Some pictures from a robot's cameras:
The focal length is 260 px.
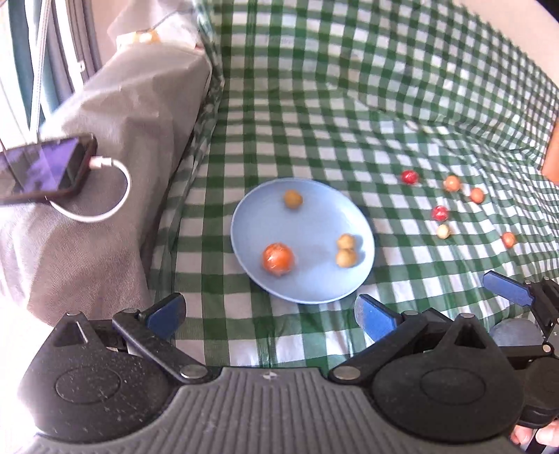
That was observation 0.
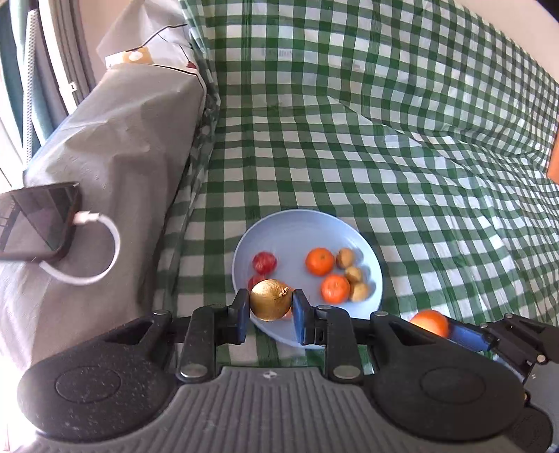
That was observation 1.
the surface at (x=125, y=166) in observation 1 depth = 0.243 m
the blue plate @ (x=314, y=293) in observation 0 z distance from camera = 0.308 m
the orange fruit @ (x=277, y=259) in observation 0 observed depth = 0.300 m
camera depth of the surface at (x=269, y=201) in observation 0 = 0.376 m
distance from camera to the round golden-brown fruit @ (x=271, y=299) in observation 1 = 0.131 m
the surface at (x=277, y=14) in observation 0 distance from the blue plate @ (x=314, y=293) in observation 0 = 0.597 m
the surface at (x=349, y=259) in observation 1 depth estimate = 0.340 m
